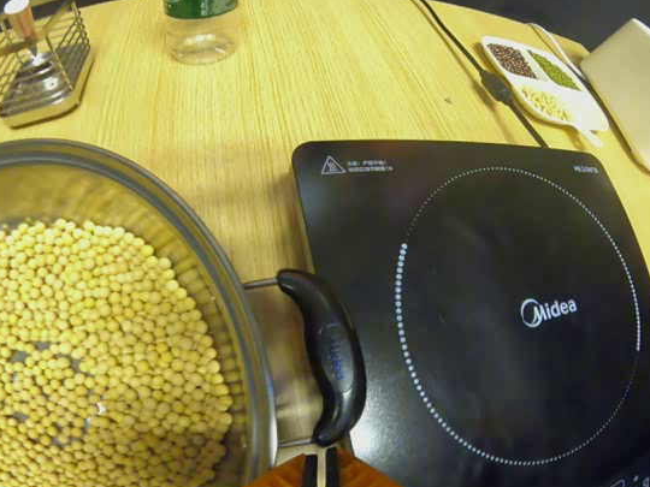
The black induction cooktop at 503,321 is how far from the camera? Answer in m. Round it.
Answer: 0.20 meters
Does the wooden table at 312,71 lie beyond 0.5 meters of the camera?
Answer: no
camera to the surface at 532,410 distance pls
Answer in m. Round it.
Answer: 0.18 meters
